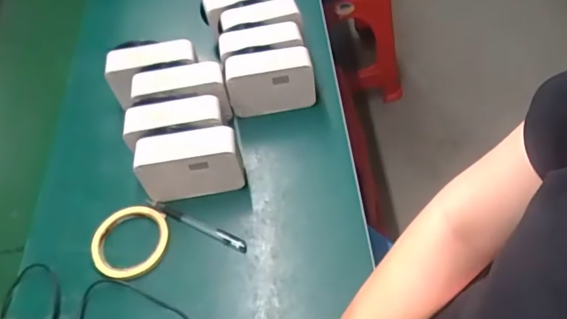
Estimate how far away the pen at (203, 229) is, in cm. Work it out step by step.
Edges: (147, 201), (247, 248)
Physical size parallel to the image plane ≈ 14.8 cm
Size in pixels = √((247 - 147)² + (248 - 201)²) = 110 px
Focal length ≈ 480 px
Distance = focal length × physical size / size in pixels = 480 × 14.8 / 110 = 64.6 cm
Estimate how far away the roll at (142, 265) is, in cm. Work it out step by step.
Edges: (90, 242), (168, 242)
Physical size parallel to the image plane ≈ 10.1 cm
Size in pixels = 168 - 90 = 78 px
Distance = focal length × physical size / size in pixels = 480 × 10.1 / 78 = 62.2 cm
